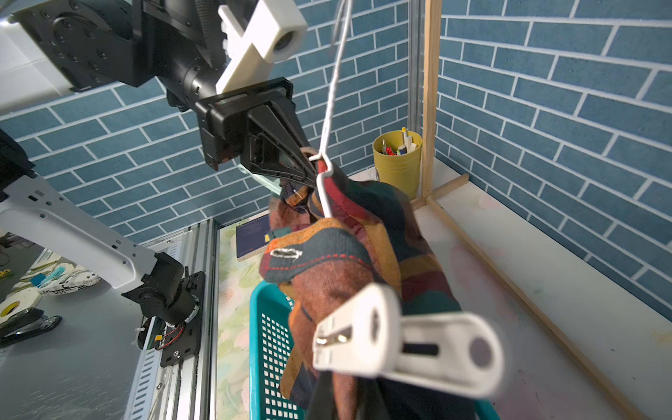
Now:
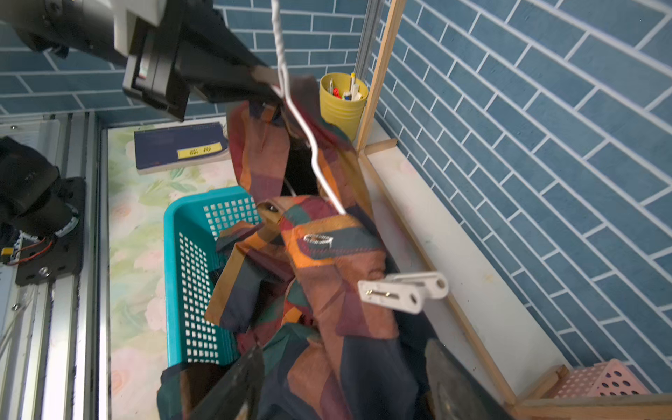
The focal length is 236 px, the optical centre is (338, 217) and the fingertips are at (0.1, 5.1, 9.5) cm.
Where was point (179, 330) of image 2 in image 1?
[260, 407]
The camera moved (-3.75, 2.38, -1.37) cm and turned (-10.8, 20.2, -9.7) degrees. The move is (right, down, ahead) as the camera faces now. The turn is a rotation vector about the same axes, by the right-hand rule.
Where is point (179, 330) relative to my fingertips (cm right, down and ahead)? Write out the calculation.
Same point in image 1: (260, 407)
Lens distortion: small
With the camera's turn undone = (260, 407) rotated by (10.8, -20.2, 9.7) degrees = (137, 351)
Shift in x = 137 - 179 = -42 px
Pixels from centre = 137 - 338 = -201 px
Depth = (focal length * move right - pixels from centre * move ahead) / shift = (236 * (-3.75) - (-201) * (-1.37)) / (-42) = (-885 - 275.37) / (-42) = -1160.37 / (-42) = 27.6 cm
Right of the camera: about -18.7 cm
Down from the camera: about 12.2 cm
From the fingertips = (right, down, depth) - fingertips = (-18.7, 12.2, 27.6) - (0.1, 5.1, 9.5) = (-18.8, 7.1, 18.1) cm
If I closed now, would that point be between the fingertips? no
